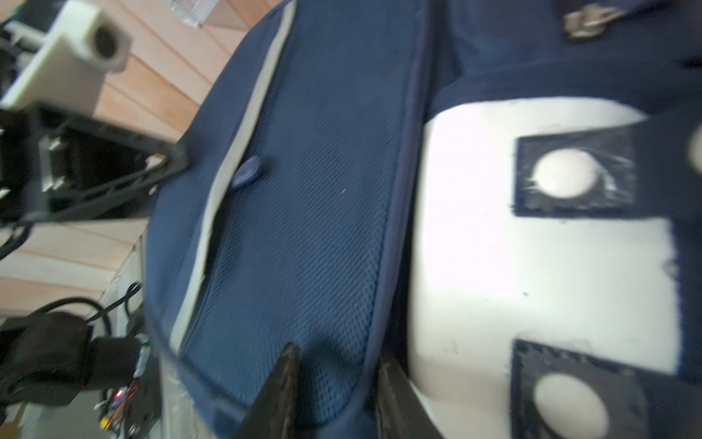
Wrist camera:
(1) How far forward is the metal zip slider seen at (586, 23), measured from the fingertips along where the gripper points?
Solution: 4.6 centimetres.
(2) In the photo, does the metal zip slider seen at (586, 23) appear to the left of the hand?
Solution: No.
